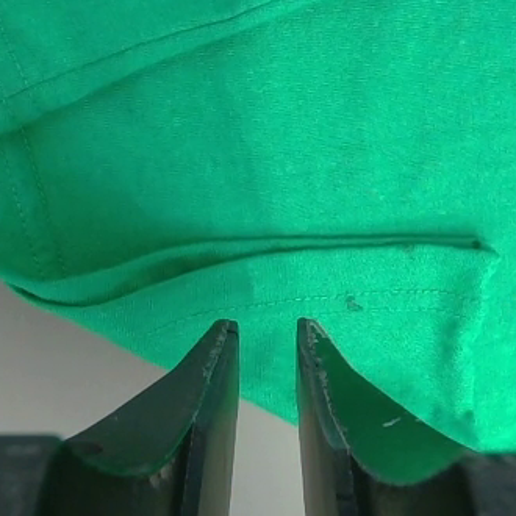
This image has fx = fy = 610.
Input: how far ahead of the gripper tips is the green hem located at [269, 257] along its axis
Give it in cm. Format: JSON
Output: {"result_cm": 2.9}
